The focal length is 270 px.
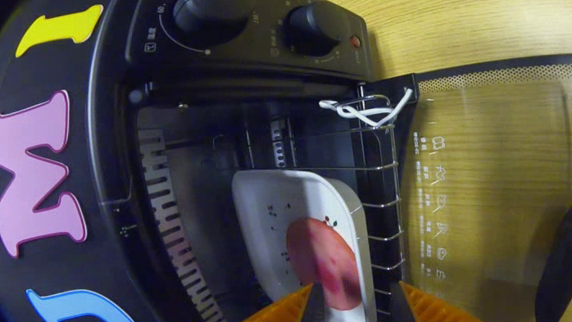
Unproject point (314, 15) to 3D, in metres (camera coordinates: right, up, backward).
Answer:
(0.010, 0.095, -0.131)

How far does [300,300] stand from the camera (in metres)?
0.13

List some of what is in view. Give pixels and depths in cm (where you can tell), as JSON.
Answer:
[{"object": "white plate", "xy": [284, 201], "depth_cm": 20.6}, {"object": "wire rack", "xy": [383, 201]}, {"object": "white cord", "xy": [379, 122]}, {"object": "toaster oven", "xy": [111, 120]}, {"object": "glass door", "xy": [505, 185]}]

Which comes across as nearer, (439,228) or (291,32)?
(291,32)

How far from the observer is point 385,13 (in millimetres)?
192

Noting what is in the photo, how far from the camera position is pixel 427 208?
7.62 inches

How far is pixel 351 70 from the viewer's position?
0.545 ft

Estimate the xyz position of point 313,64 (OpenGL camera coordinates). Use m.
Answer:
(0.013, 0.065, -0.148)

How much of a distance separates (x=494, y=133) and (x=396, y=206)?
9.5 centimetres

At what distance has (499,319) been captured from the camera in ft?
0.47

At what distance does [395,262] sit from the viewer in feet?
0.57

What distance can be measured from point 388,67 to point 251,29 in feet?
0.44

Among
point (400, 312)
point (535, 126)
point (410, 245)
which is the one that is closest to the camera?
point (400, 312)

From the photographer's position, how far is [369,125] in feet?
0.53

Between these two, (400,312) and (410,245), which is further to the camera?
(410,245)

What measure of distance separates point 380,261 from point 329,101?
13.8cm

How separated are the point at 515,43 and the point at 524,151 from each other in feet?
0.31

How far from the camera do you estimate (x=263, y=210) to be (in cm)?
23.0
